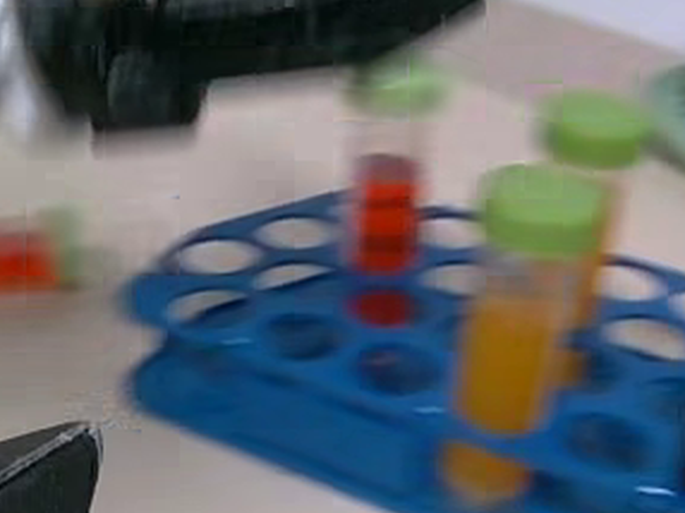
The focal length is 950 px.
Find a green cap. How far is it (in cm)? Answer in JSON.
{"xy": [542, 212], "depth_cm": 23.7}
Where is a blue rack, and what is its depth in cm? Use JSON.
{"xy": [267, 365], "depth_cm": 30.1}
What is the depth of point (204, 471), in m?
0.326
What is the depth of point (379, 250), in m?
0.344
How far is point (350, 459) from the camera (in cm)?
30.9
